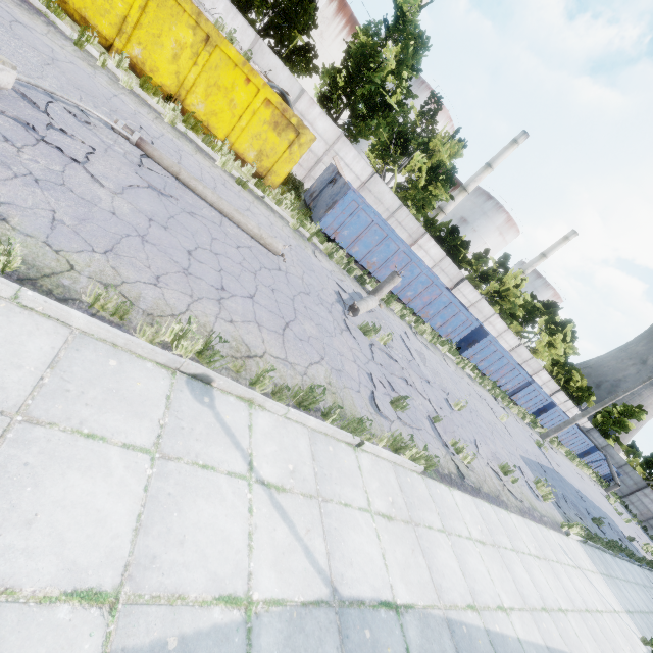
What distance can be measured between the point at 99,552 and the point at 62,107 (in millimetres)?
6848

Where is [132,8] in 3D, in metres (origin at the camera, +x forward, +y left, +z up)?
(9.02, 5.37, 8.78)

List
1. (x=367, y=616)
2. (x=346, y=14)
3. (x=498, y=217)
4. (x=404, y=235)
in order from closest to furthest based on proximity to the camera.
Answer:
(x=367, y=616) < (x=404, y=235) < (x=498, y=217) < (x=346, y=14)

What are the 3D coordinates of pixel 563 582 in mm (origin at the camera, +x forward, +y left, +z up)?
(8008, -5818, -6269)

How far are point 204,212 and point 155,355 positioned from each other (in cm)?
457

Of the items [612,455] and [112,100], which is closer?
[112,100]

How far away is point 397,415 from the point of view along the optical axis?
7250 mm

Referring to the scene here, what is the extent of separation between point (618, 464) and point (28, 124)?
61359 millimetres

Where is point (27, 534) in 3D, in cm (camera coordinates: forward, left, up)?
(197, 181, -125)

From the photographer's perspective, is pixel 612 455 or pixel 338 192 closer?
pixel 338 192

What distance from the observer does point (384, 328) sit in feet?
37.9

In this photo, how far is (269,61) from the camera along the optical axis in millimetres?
15883

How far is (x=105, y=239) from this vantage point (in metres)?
4.19

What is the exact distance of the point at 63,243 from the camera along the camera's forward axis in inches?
144

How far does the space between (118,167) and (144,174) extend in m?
0.53

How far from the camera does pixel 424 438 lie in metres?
7.63

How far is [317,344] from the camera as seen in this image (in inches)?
266

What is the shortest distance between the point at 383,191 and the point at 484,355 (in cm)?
1252

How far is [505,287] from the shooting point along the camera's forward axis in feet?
101

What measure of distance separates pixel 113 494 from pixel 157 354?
1399mm

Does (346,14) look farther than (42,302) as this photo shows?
Yes

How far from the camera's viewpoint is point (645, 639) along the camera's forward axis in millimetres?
9312

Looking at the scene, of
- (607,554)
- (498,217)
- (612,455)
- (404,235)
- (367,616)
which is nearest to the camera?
(367,616)
